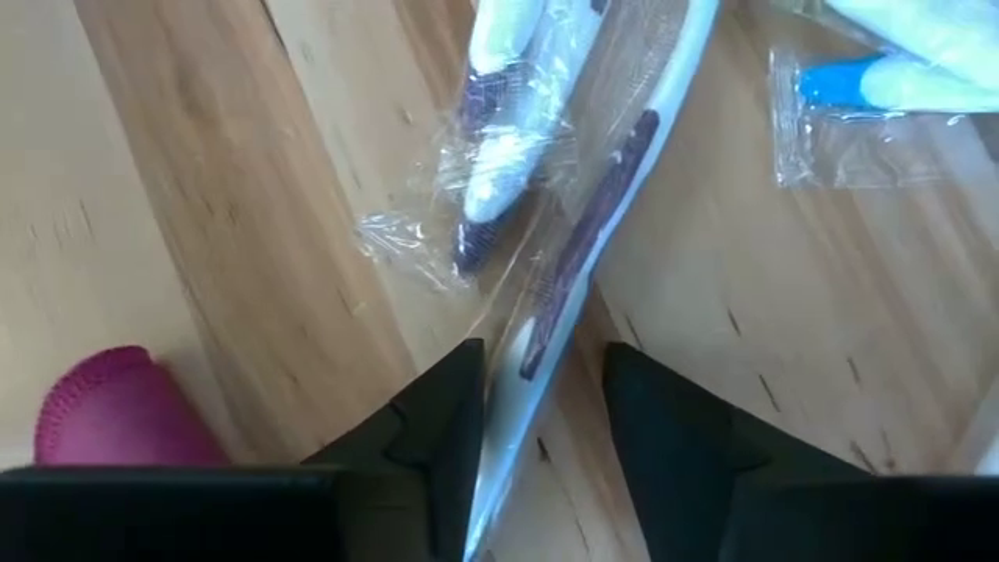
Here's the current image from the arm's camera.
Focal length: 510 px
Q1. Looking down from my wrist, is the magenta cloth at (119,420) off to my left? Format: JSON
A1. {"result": true}

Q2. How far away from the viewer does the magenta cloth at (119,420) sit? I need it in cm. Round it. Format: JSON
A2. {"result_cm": 10}

